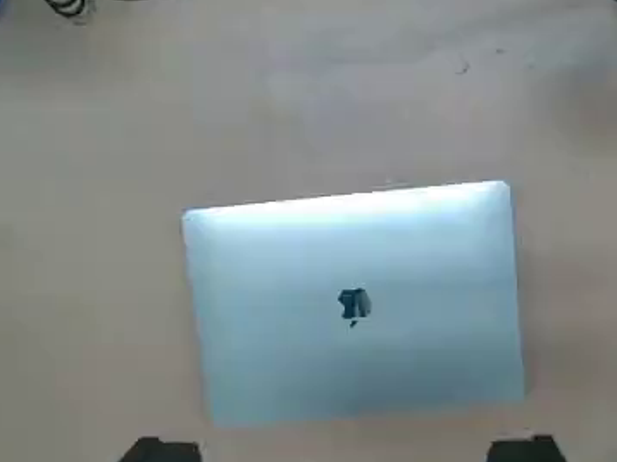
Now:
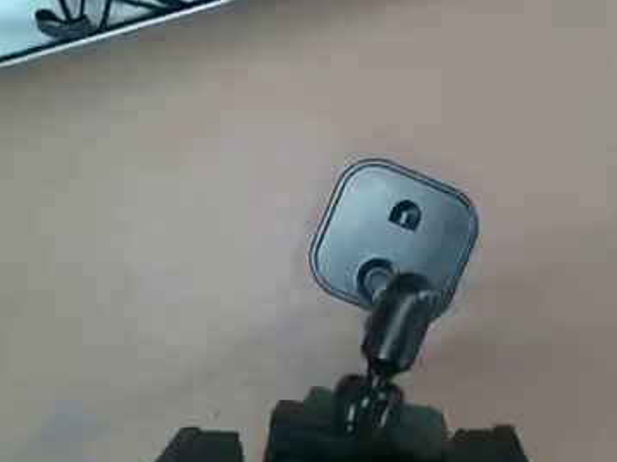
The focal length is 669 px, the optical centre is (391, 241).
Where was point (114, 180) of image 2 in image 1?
out of view
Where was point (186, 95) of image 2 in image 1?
out of view
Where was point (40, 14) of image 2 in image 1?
out of view
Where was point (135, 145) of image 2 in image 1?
out of view
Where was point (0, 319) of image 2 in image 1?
out of view
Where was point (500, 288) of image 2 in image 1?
out of view
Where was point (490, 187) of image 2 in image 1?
out of view
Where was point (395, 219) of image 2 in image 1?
out of view
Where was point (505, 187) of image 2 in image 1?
out of view
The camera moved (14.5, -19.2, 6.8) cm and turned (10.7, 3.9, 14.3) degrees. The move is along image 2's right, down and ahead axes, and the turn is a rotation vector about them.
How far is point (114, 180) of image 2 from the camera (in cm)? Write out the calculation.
Match in image 1: out of view, so can't triangulate
Depth by eye ≈ 56.0 cm
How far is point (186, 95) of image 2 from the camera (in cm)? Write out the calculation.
Match in image 1: out of view, so can't triangulate
Depth by eye ≈ 56.7 cm
